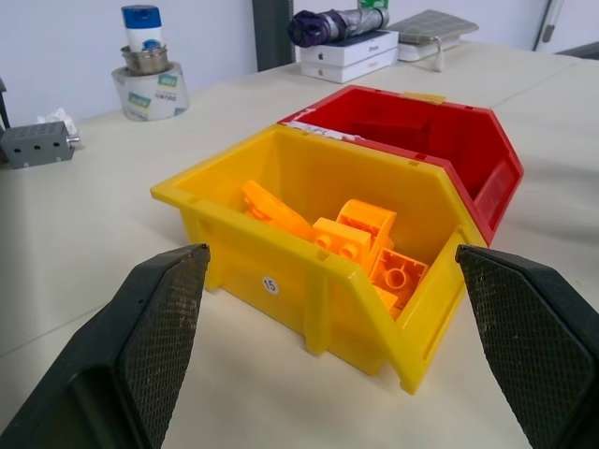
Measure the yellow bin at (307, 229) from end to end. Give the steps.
Real size ≈ 17.9 cm
Edges: (183, 173), (461, 298)
Size in the image = √((461 - 183)² + (298 - 173)²) = 305 px
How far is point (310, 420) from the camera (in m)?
0.17
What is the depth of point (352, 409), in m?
0.18
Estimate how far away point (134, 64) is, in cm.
48.4
